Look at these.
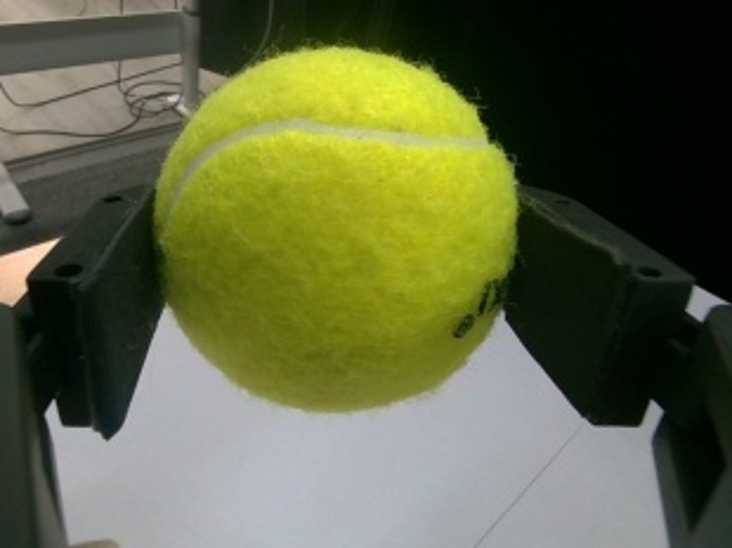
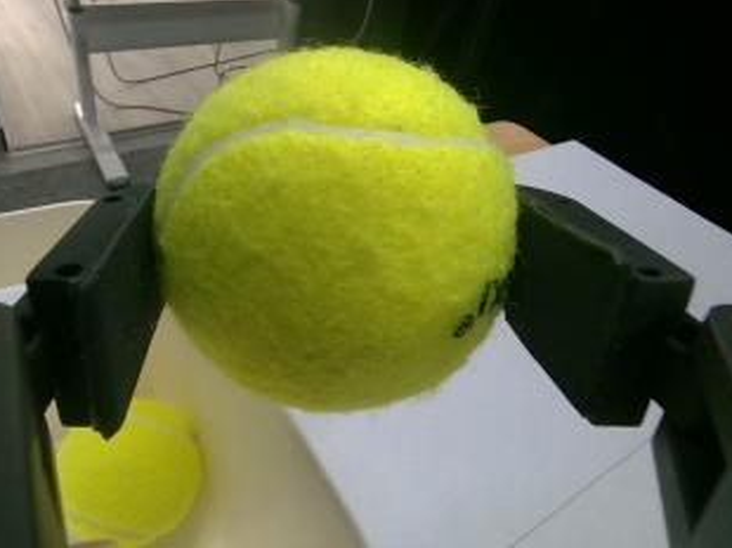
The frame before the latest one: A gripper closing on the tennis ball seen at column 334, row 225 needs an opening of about 68 mm.
